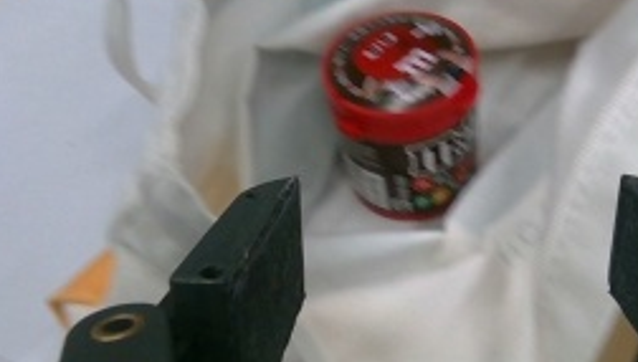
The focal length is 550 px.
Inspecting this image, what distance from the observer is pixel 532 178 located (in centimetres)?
20.8

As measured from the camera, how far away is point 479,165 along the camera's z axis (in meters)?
0.267

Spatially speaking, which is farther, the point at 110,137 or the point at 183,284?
the point at 110,137

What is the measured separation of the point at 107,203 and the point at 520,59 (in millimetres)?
238

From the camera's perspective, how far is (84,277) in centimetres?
23.2

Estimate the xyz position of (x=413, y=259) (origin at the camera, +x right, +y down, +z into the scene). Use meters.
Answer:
(0.036, 0.030, 0.204)

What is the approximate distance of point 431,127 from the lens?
209mm

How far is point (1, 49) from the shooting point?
0.426 m

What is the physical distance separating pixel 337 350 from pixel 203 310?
0.128 metres

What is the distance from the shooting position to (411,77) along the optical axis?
211 mm

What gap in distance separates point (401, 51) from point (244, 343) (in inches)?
6.72

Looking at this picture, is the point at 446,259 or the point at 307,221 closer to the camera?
the point at 446,259

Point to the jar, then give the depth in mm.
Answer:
[401, 110], 205 mm

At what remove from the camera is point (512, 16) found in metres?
0.279

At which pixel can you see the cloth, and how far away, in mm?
[462, 262], 201 mm

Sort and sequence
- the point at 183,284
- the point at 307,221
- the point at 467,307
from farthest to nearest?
1. the point at 307,221
2. the point at 467,307
3. the point at 183,284

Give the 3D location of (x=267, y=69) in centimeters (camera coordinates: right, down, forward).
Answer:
(-2.2, -5.0, 25.4)

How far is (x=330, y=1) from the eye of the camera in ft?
0.951

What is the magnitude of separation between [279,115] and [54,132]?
166mm
